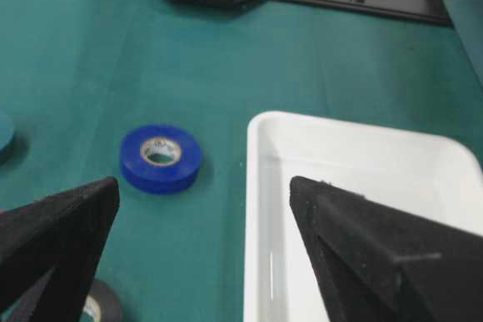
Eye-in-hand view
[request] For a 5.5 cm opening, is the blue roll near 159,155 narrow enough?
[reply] no
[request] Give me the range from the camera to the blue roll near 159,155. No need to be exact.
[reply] Around 0.50 m.
